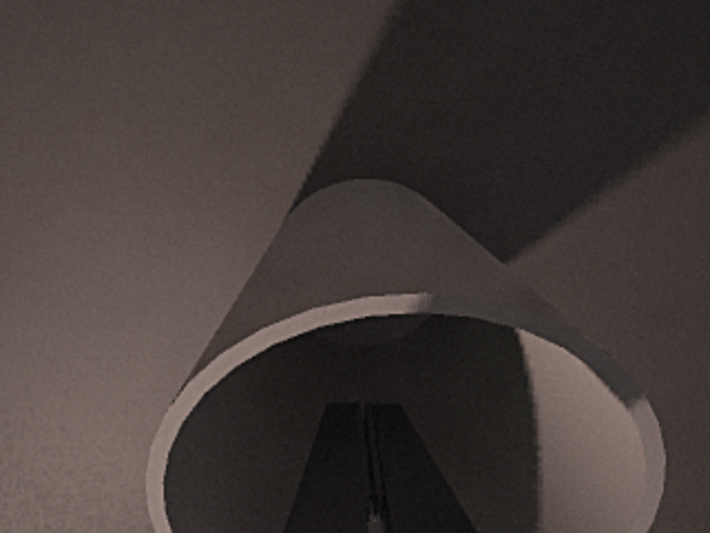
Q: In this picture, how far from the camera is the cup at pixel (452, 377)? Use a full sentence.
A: Seen from the camera, the cup at pixel (452, 377) lies at a depth of 6.4 inches.
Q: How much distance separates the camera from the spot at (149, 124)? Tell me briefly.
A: The depth at the spot at (149, 124) is 6.3 inches.
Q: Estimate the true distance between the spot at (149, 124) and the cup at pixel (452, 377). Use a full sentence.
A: The distance from the spot at (149, 124) to the cup at pixel (452, 377) is 4.6 inches.
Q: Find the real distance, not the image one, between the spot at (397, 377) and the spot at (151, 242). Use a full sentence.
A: Measured point to point, the spot at (397, 377) and the spot at (151, 242) are 3.6 inches apart.
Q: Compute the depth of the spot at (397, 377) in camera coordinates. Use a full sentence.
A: In this image, the depth of the spot at (397, 377) is roughly 7.0 inches.
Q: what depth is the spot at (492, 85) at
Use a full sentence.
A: From the lens, the spot at (492, 85) is about 6.4 inches away.
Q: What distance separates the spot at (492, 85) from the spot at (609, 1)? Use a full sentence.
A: The Euclidean distance from the spot at (492, 85) to the spot at (609, 1) measures 1.3 inches.
